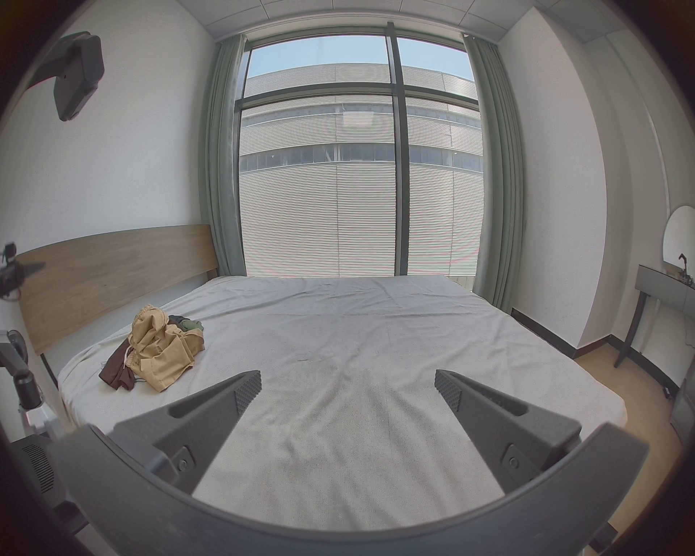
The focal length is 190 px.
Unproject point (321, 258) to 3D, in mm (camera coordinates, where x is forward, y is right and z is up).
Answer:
(1598, -215, 159)

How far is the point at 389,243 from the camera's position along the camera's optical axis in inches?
61.86

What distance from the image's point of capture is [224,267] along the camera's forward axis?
1.477 meters

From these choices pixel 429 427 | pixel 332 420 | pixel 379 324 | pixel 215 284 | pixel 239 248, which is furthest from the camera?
pixel 239 248

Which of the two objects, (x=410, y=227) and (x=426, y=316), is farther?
(x=410, y=227)

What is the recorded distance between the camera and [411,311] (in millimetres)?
831

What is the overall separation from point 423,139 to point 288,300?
1.592 meters

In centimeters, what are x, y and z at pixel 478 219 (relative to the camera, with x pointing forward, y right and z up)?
(137.0, 113.2, 50.0)

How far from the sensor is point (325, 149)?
1.383 m

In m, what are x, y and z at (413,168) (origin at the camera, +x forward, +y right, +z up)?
(1.321, 0.530, 0.867)

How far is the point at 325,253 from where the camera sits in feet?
5.214

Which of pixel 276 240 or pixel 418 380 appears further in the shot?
pixel 276 240

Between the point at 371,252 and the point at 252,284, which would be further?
the point at 371,252

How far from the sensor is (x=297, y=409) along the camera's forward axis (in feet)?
1.198

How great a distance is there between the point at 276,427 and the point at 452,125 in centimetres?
213.5

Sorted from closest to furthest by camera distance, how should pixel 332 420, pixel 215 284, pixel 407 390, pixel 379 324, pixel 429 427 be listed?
1. pixel 429 427
2. pixel 332 420
3. pixel 407 390
4. pixel 379 324
5. pixel 215 284

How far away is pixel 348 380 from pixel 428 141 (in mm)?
1736

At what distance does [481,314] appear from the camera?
2.454ft

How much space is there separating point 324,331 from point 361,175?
1300 millimetres

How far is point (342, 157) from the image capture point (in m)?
1.401

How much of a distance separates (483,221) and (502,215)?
18.0cm

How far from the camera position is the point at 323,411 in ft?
1.181

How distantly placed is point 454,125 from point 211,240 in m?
2.348
